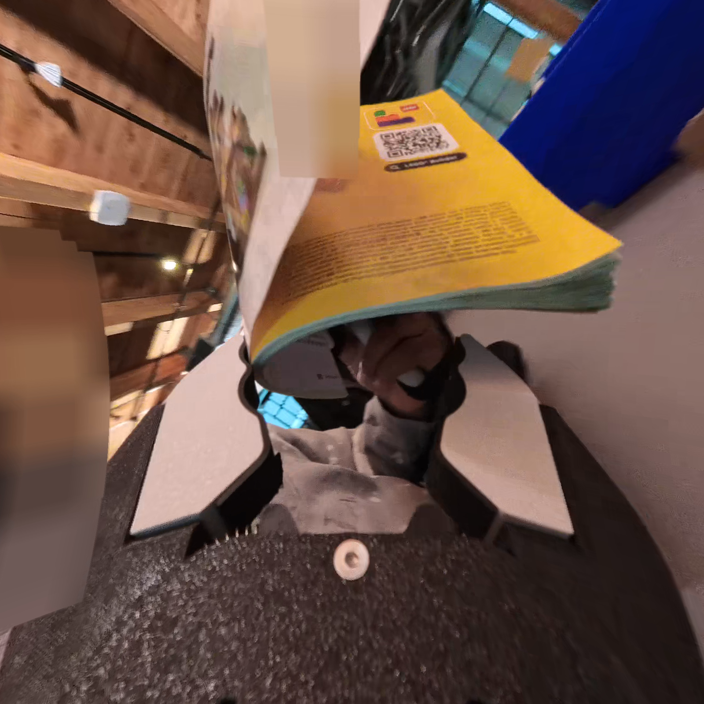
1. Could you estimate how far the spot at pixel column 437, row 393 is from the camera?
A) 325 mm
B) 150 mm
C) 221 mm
C) 221 mm
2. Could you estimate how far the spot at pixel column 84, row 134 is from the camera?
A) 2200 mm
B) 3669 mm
A) 2200 mm
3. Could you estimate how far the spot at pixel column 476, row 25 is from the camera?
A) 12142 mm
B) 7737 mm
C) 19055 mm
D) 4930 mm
D) 4930 mm
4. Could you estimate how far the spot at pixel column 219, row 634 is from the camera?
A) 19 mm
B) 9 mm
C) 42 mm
C) 42 mm
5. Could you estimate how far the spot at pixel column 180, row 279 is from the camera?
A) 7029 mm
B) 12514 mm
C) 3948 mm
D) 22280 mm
C) 3948 mm
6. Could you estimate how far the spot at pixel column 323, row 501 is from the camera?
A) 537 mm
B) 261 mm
B) 261 mm
